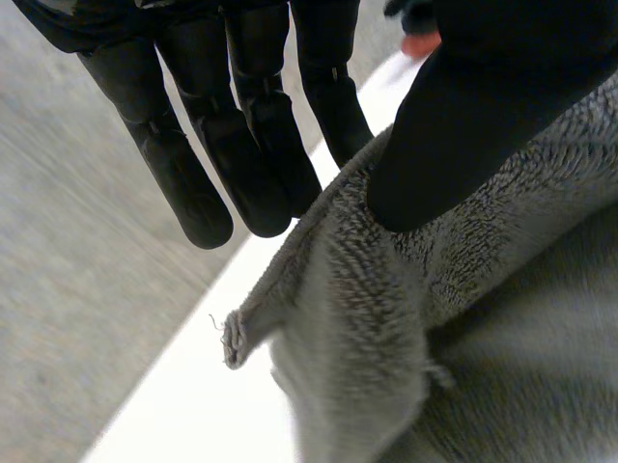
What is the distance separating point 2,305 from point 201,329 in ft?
0.75

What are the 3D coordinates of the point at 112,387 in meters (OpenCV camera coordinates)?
(-0.258, 0.200, 0.492)

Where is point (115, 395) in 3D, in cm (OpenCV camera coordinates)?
(-25.5, 21.2, 49.3)

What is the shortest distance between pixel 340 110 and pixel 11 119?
509mm

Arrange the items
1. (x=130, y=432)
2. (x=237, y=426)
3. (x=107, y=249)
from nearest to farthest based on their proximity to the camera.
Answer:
(x=237, y=426)
(x=130, y=432)
(x=107, y=249)

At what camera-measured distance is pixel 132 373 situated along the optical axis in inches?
20.01

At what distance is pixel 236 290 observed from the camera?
484 mm

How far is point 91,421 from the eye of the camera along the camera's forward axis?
1.555 ft

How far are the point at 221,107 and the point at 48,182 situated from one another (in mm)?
469

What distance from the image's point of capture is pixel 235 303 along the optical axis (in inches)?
17.90

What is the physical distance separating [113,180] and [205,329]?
0.25 m

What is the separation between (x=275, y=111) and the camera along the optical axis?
0.14m

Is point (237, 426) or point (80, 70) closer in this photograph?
point (237, 426)

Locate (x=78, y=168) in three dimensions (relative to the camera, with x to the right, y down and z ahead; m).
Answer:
(-0.311, -0.089, 0.505)

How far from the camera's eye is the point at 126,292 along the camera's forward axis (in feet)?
1.70

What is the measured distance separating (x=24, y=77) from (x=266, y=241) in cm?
37.7

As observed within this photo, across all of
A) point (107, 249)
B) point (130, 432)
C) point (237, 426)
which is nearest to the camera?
point (237, 426)

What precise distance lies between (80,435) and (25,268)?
0.712ft

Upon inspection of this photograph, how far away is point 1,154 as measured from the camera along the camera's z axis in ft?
1.51

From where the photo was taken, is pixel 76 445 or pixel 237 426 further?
pixel 76 445

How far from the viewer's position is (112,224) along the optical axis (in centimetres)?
52.0

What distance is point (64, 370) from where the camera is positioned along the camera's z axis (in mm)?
465

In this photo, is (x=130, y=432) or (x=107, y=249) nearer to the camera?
(x=130, y=432)
